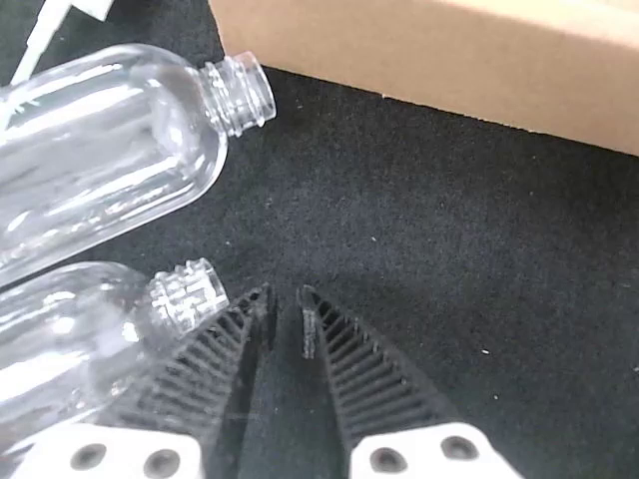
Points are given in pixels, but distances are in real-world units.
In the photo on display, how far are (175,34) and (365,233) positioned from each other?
0.275 ft

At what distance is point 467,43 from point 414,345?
3.38 inches

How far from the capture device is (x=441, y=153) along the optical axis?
14.1 cm

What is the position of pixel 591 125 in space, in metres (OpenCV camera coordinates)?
(0.080, -0.031, 0.130)

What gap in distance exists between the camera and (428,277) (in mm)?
140

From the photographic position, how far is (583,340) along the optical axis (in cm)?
14.1

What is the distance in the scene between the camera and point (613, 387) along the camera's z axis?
14.0 centimetres

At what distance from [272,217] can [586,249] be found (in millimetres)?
99

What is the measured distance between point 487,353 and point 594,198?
2.33 inches

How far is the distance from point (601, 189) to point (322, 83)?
9.3 centimetres

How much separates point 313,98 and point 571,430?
13.0cm

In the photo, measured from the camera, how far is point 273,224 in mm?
138

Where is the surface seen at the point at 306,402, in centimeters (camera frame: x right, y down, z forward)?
(-0.2, 5.1, 13.8)

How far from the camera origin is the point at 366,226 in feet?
0.46

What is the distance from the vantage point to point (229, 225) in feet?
0.45

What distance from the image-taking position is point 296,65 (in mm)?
135

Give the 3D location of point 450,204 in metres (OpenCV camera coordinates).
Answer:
(0.043, -0.009, 0.141)

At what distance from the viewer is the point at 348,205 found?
5.48 inches
